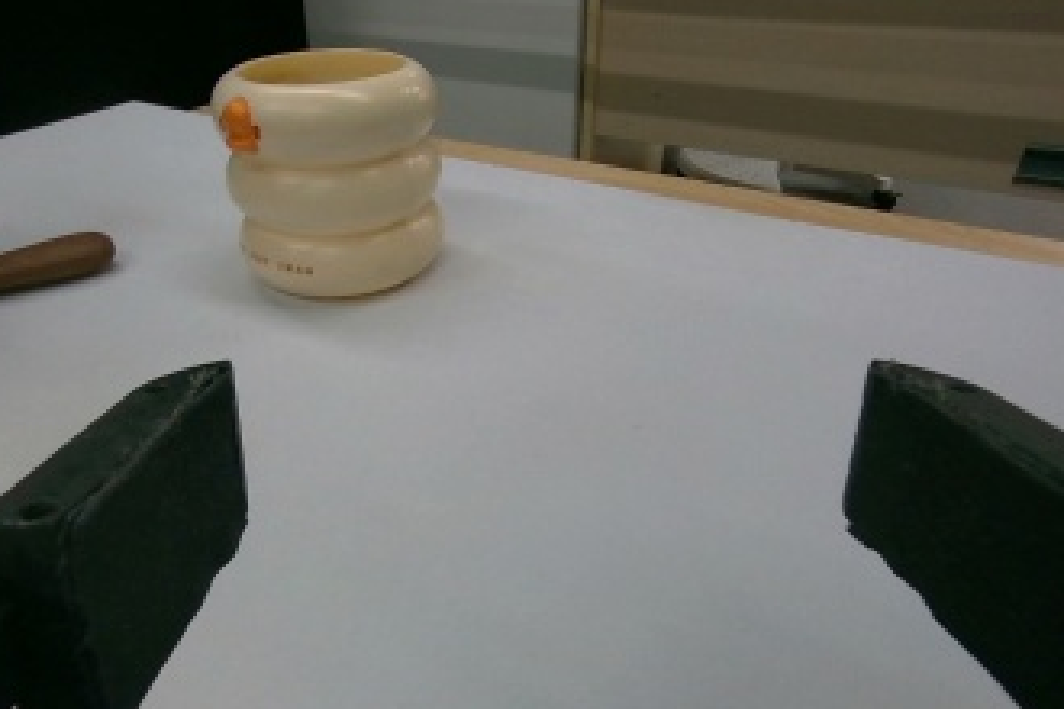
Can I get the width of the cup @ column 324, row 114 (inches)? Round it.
Approx. 4 inches.
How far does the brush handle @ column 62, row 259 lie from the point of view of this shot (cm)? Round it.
Approx. 35 centimetres.
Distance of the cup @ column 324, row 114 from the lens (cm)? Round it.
Approx. 29 centimetres.
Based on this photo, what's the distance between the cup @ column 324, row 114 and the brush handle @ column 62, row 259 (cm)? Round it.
Approx. 17 centimetres.
